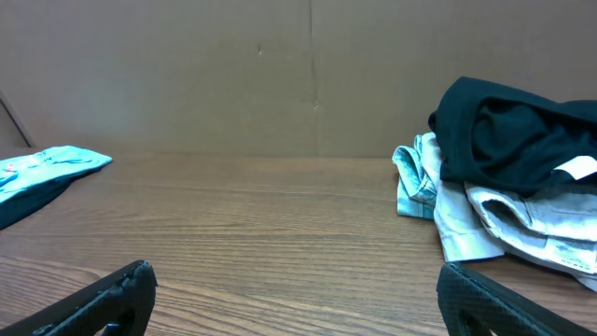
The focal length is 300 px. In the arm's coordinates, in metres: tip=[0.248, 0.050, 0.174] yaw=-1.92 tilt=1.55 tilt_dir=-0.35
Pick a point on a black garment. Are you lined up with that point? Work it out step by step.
Black garment: pixel (510, 133)
Going straight down, the gripper lands: below the picture
Offset right in the picture ≈ 0.232 m
Offset up in the picture ≈ 0.246 m
Picture right, in the arm's axes = (cos(yaw), sin(yaw)) = (cos(-1.92), sin(-1.92)) = (-0.342, -0.940)
Picture up, in the arm's axes = (-sin(yaw), cos(yaw)) = (0.940, -0.342)
Move = offset right × picture right + offset up × picture up = 0.232 × (-0.342, -0.940) + 0.246 × (0.940, -0.342) = (0.152, -0.302) m
Goal = tip + move = (0.248, 0.050) + (0.152, -0.302) = (0.400, -0.252) m
Distance to move = √(0.152² + (-0.302)²) = 0.338 m
Lined up (within 0.02 m)? 0.338 ≥ 0.02, so no
